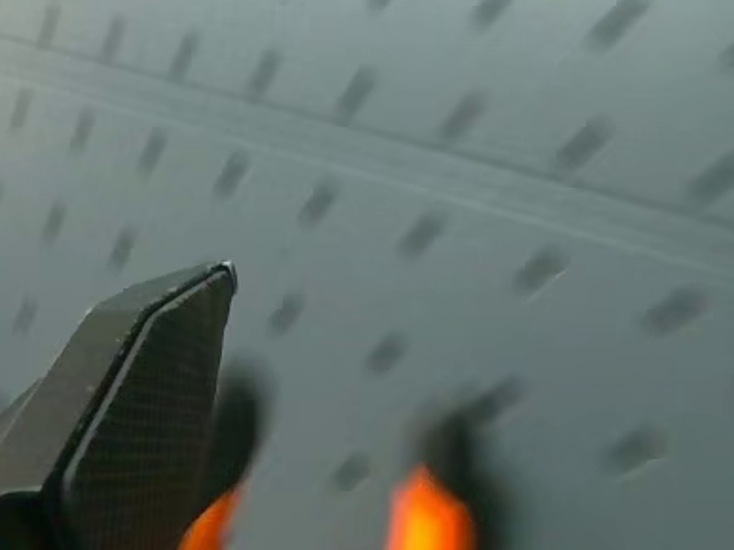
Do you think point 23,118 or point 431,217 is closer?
point 431,217

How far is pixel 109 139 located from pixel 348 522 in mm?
109

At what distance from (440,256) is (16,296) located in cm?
11.6

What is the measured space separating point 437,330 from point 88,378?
3.33 inches

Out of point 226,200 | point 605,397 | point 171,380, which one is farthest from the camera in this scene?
point 226,200

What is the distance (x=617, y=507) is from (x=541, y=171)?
0.204 ft

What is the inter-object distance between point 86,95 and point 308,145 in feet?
0.225

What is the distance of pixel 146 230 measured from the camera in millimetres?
181

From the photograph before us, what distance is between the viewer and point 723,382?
0.406 ft

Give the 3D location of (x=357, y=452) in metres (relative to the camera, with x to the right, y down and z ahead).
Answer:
(-0.002, 0.035, 0.152)

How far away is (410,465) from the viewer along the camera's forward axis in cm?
14.7

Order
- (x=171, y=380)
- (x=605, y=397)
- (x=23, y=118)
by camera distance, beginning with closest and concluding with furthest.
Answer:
(x=171, y=380) → (x=605, y=397) → (x=23, y=118)

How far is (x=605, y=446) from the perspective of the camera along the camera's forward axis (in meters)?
0.131

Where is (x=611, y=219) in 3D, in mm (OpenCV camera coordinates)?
(45, -10, 134)

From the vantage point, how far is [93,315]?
82 millimetres

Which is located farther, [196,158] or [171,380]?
[196,158]

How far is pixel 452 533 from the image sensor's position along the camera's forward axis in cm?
13.7

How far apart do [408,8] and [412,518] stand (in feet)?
0.335

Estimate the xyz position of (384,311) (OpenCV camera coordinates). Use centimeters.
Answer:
(0.4, 0.7, 15.2)

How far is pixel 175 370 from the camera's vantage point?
0.084 meters

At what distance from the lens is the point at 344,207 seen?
0.518 ft

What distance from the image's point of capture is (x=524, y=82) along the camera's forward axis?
5.63 inches
